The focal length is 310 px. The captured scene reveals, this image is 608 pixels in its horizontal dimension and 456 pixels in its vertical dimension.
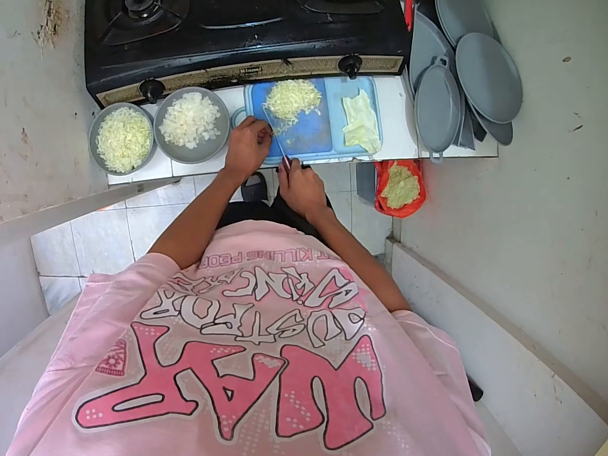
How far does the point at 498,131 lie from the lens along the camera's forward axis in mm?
661

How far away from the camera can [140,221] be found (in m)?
1.489

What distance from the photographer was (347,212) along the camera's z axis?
64.35 inches

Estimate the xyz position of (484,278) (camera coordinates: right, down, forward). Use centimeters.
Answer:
(56.1, 15.8, 81.8)

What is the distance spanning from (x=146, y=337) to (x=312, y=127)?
21.84 inches

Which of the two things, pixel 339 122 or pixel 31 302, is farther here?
pixel 31 302

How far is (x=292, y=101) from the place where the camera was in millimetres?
624

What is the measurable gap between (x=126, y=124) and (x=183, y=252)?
1.201 ft

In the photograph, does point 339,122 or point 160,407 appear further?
point 339,122

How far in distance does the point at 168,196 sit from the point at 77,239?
66.9 cm

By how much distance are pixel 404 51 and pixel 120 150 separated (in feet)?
2.230

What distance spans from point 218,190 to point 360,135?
0.361 m

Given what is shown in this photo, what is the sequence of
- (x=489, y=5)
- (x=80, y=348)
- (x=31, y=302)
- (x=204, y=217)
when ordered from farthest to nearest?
(x=31, y=302) → (x=489, y=5) → (x=204, y=217) → (x=80, y=348)

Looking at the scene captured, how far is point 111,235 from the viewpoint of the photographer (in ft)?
4.769

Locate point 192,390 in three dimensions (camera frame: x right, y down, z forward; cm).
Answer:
(-8.0, 12.8, 20.1)

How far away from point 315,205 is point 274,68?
293 millimetres

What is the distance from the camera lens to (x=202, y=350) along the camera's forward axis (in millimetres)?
256

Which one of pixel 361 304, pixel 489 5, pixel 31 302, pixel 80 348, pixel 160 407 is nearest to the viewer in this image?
pixel 160 407

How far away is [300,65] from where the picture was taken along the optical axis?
1.896 feet

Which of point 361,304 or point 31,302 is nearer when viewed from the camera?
point 361,304

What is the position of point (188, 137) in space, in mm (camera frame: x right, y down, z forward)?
(-250, -201, 619)

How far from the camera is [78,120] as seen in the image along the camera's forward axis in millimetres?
495

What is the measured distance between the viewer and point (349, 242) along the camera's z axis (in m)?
0.543
